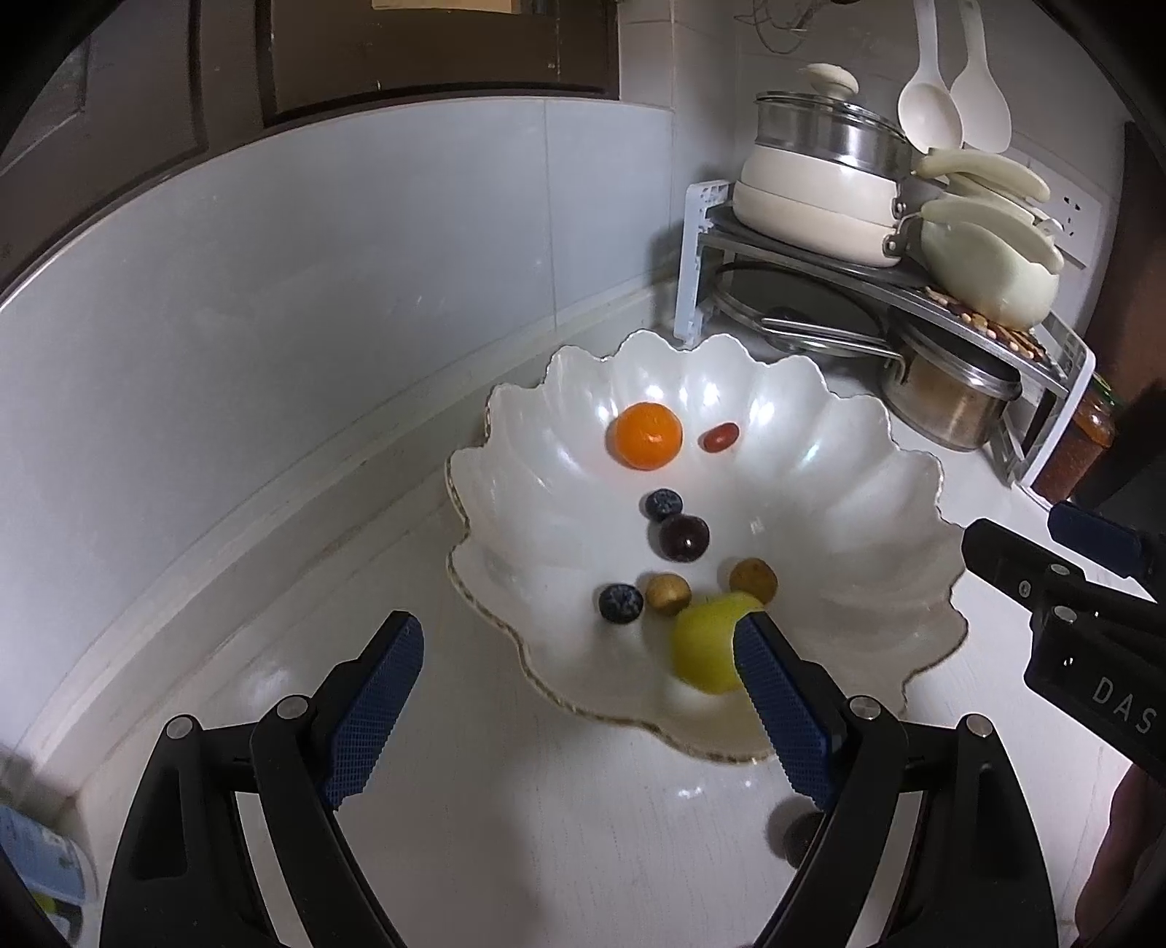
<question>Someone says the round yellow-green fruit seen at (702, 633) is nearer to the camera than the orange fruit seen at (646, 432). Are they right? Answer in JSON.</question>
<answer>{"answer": "yes"}</answer>
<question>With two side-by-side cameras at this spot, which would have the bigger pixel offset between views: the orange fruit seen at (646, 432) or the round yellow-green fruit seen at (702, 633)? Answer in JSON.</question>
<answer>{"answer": "the round yellow-green fruit"}</answer>
